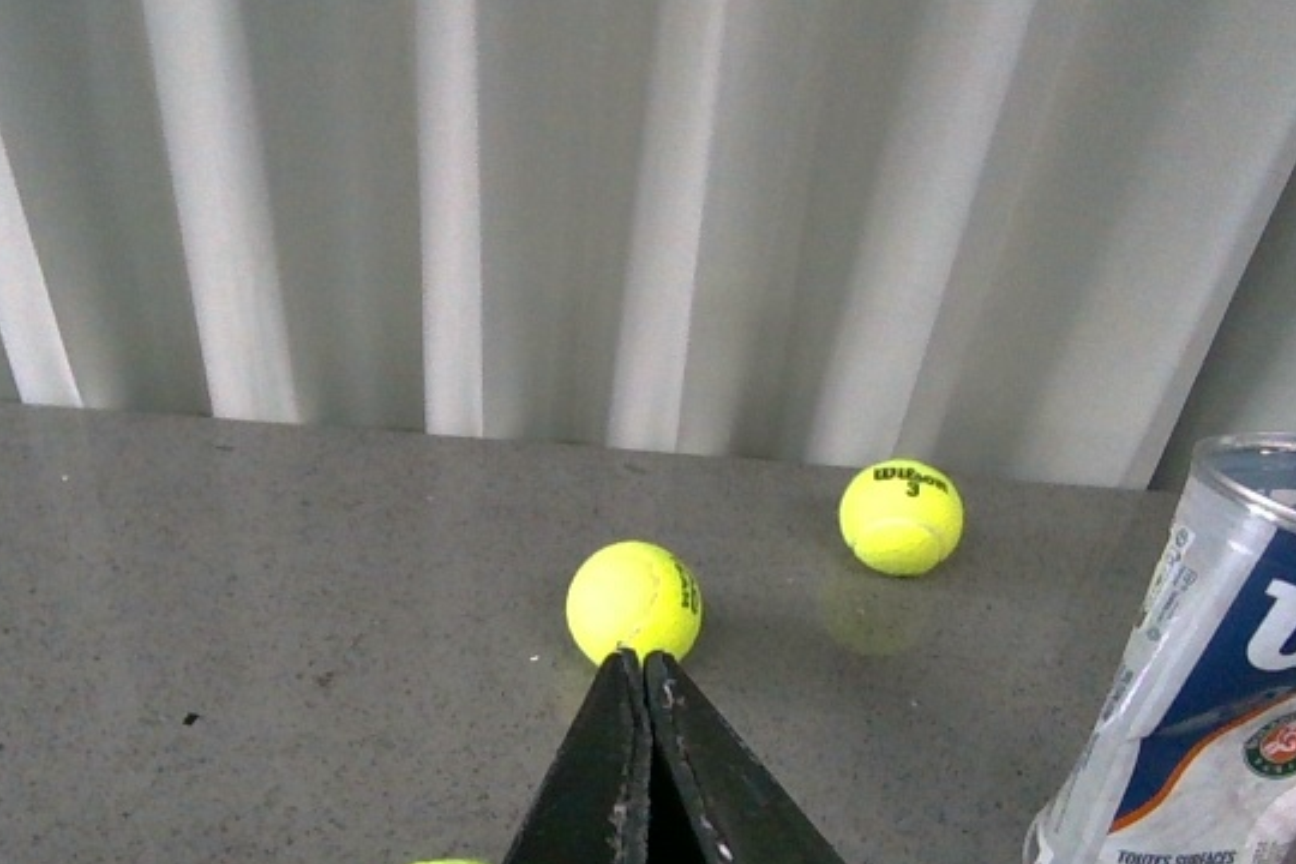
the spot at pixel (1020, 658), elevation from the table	0.00 meters
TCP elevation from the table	0.26 meters
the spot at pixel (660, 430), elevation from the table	0.02 meters
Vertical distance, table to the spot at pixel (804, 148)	0.22 meters
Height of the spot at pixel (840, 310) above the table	0.12 meters
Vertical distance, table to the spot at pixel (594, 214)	0.17 meters
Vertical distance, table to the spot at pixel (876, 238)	0.17 meters
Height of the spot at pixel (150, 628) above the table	0.00 meters
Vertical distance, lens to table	0.34 meters
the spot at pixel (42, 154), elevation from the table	0.18 meters
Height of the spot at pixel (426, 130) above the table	0.21 meters
